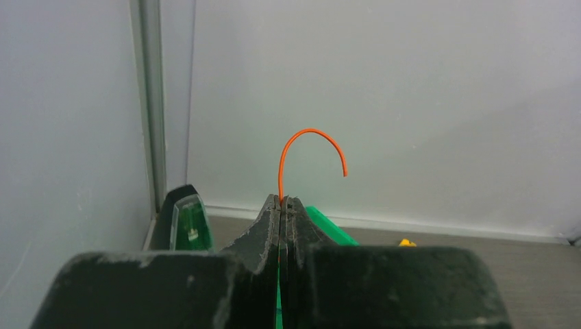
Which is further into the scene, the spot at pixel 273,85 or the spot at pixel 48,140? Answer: spot at pixel 273,85
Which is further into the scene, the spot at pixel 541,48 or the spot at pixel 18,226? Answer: spot at pixel 541,48
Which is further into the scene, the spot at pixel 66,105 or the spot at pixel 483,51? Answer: spot at pixel 483,51
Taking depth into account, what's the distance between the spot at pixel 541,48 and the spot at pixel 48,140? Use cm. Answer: 66.1
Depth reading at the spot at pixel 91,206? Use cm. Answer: 32.9
